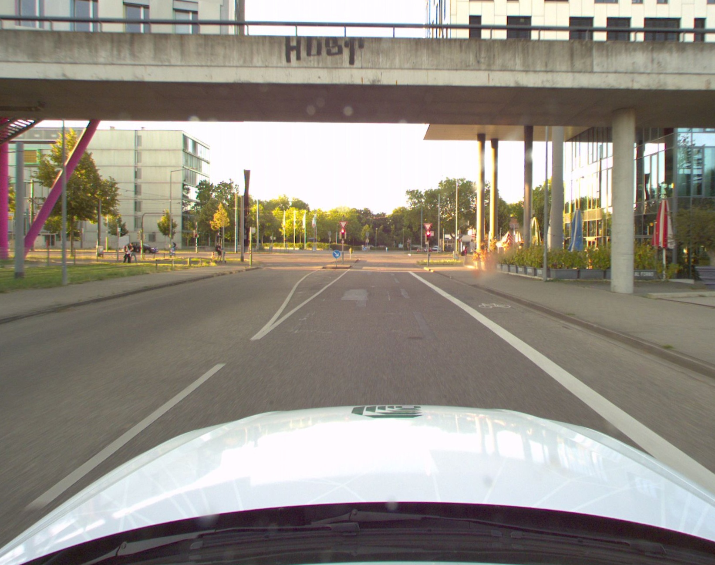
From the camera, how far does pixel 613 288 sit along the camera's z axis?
12587 mm

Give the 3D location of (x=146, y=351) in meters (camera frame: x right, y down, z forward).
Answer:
(-3.22, 1.01, 6.80)

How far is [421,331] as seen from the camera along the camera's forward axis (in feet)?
25.4

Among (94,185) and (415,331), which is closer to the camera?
(415,331)

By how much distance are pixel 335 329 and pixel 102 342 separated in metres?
3.92

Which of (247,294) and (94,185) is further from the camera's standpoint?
(94,185)

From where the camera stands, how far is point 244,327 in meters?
8.54

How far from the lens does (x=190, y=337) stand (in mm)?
7716

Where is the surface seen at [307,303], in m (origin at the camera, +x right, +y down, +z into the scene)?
(-1.34, 0.53, 11.87)

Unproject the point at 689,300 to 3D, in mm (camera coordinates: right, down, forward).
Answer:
(8206, 432, 10034)

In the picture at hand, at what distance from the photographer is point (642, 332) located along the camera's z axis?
647 cm

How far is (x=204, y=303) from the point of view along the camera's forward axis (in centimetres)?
1242

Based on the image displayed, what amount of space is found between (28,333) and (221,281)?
12910 mm

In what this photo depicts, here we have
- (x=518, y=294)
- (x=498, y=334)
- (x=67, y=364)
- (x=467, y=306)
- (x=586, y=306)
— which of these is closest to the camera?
(x=67, y=364)

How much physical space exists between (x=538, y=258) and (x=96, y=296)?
17.0 meters

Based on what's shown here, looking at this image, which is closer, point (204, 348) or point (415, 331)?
point (204, 348)

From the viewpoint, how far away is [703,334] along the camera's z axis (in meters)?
6.18

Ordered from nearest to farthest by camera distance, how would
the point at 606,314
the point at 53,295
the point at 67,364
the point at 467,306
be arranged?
1. the point at 67,364
2. the point at 606,314
3. the point at 467,306
4. the point at 53,295

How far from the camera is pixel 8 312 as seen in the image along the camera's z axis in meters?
10.9

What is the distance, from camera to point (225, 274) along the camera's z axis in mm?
26819

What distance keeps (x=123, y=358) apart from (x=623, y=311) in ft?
29.7

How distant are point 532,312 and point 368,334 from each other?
423 centimetres

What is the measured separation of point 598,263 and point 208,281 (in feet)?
58.6
